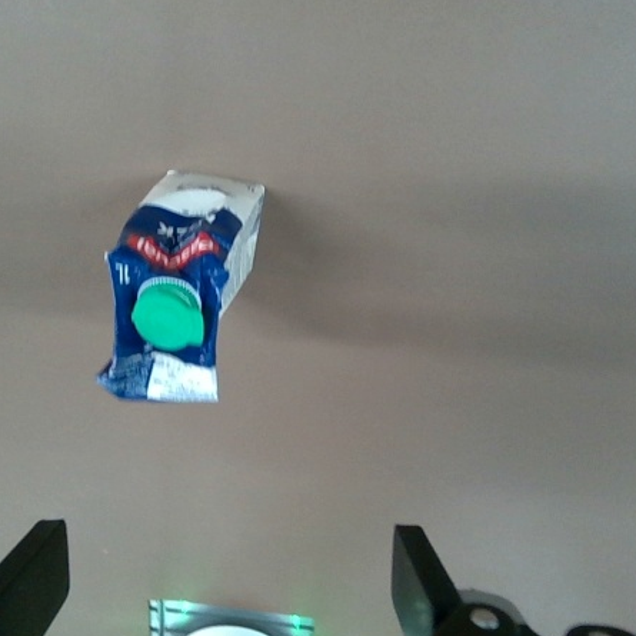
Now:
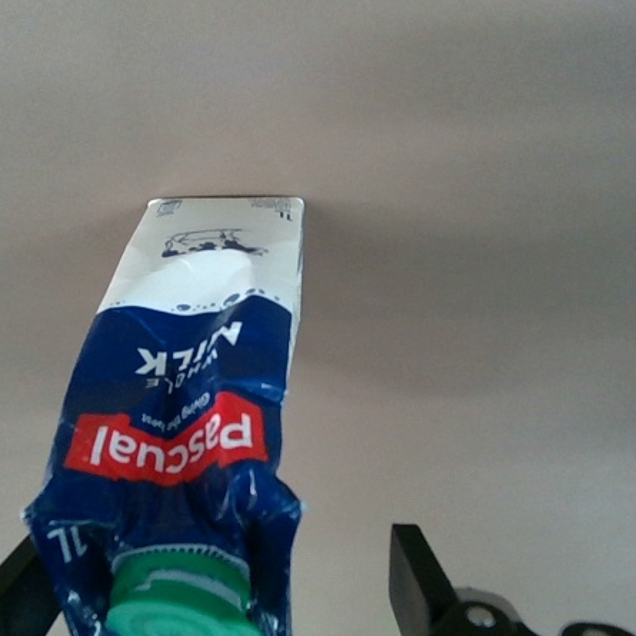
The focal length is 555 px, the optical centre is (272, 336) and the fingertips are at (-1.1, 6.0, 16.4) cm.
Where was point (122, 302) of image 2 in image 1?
[152, 203]
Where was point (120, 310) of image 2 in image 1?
[151, 207]
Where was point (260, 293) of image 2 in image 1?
[228, 209]
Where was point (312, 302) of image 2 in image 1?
[262, 258]
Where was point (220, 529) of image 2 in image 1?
[190, 282]
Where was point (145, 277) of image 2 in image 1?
[166, 195]
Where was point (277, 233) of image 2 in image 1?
[244, 194]
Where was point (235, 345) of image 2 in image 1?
[211, 223]
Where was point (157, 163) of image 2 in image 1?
[177, 149]
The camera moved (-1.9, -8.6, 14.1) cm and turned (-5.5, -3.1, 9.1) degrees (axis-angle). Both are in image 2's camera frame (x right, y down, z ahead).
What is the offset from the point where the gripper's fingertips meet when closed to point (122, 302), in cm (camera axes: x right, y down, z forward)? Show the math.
In image 1: (152, 203)
Lens distortion: small
Corrected for the turn = (152, 203) rotated by (5.5, 3.1, -9.1) degrees = (156, 166)
Parallax in y = 166 - 302 = -136 px
Pixels from centre = 166 - 336 = -170 px
Depth = (focal length * move down - pixels from centre * move ahead) / parallax = (555 * (-8.6) - (-170) * 14.1) / (-136) = (-4773 - (-2397)) / (-136) = -2376 / (-136) = 17.5 cm
Right of the camera = (x - centre x) * depth / focal length = (122 - 272) * 17.5 / 555 = -4.7 cm
Down from the camera = (y - centre y) * depth / focal length = (302 - 336) * 17.5 / 555 = -1.1 cm
Offset = (right, down, depth) - fingertips = (-4.7, -1.1, 17.5) - (-1.1, 6.0, 16.4) = (-3.6, -7.1, 1.1) cm
Between the fingers? no
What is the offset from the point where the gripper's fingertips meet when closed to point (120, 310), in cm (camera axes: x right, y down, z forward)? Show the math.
In image 1: (151, 207)
Lens distortion: small
Corrected for the turn = (151, 207) rotated by (5.5, 3.1, -9.1) degrees = (156, 170)
Parallax in y = 170 - 310 = -140 px
Pixels from centre = 170 - 336 = -166 px
Depth = (focal length * move down - pixels from centre * move ahead) / parallax = (555 * (-8.6) - (-166) * 14.1) / (-140) = (-4773 - (-2340.6)) / (-140) = -2432.4 / (-140) = 17.4 cm
Right of the camera = (x - centre x) * depth / focal length = (120 - 272) * 17.4 / 555 = -4.8 cm
Down from the camera = (y - centre y) * depth / focal length = (310 - 336) * 17.4 / 555 = -0.8 cm
Offset = (right, down, depth) - fingertips = (-4.8, -0.8, 17.4) - (-1.1, 6.0, 16.4) = (-3.7, -6.8, 1.0) cm
Between the fingers? no
